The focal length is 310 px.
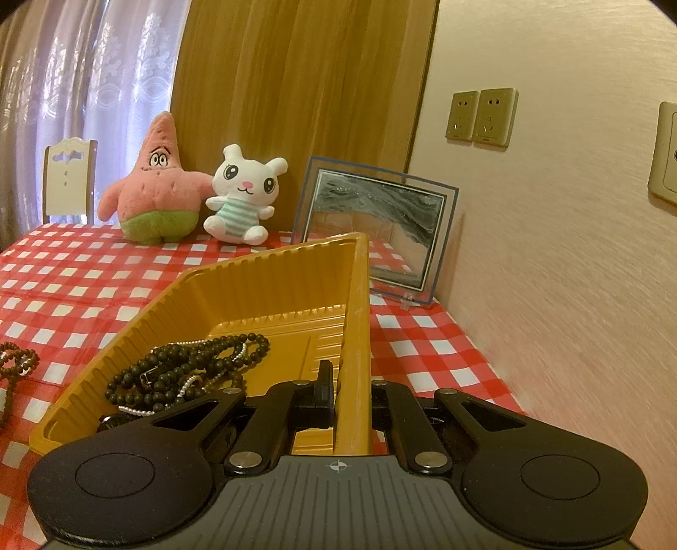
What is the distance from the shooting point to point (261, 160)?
558mm

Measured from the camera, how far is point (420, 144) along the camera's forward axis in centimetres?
56.3

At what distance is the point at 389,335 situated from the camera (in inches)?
14.58

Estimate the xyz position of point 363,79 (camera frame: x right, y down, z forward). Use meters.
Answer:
(0.047, -0.413, 0.510)

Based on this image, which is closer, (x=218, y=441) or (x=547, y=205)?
(x=218, y=441)

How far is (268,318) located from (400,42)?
58.6 cm

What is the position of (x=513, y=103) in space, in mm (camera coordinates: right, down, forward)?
(217, -237, 299)

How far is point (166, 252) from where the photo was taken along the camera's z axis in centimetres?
47.1

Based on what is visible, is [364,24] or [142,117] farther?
[142,117]

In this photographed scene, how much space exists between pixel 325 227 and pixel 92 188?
137.5 centimetres

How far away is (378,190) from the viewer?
1.366 ft

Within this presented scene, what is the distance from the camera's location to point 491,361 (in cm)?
34.7

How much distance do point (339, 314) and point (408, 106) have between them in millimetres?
503

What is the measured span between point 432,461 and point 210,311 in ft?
1.018

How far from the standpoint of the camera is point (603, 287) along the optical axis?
20.0 centimetres

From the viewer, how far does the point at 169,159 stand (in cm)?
47.5

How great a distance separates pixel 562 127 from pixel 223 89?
0.551 metres

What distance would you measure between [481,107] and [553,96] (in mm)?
138

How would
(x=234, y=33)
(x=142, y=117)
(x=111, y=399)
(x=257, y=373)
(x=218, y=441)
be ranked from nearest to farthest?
1. (x=218, y=441)
2. (x=111, y=399)
3. (x=257, y=373)
4. (x=234, y=33)
5. (x=142, y=117)

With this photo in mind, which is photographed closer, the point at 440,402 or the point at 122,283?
the point at 440,402

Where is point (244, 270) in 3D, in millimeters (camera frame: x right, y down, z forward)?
(-93, -22, 300)

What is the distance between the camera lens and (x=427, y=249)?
16.60 inches

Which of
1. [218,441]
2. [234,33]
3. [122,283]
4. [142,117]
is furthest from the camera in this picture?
[142,117]
